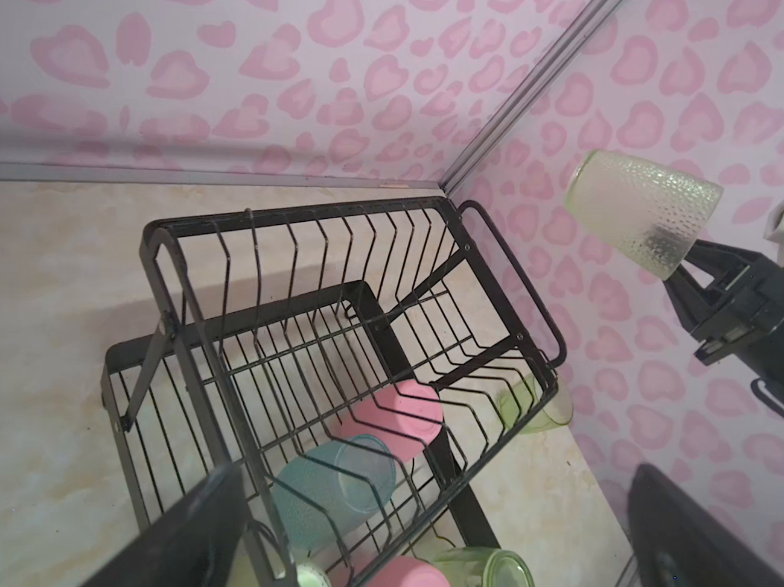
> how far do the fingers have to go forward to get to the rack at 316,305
37.5 cm
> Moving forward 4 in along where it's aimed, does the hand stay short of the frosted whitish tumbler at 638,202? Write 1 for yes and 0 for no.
1
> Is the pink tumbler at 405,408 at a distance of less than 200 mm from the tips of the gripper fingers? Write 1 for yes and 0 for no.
0
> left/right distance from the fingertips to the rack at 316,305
14.1 cm left
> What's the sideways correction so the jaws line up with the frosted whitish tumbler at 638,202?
15.7 cm right
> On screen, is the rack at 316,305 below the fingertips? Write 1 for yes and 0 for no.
0
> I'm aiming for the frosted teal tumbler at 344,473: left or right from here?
Left
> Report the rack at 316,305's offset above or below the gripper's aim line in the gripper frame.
19.5 cm down
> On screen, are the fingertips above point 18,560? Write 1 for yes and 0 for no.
1
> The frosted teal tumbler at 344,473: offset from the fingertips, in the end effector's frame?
6.6 cm left, then 20.1 cm down, then 15.5 cm forward
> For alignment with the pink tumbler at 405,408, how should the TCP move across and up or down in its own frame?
2.2 cm left, then 21.6 cm down
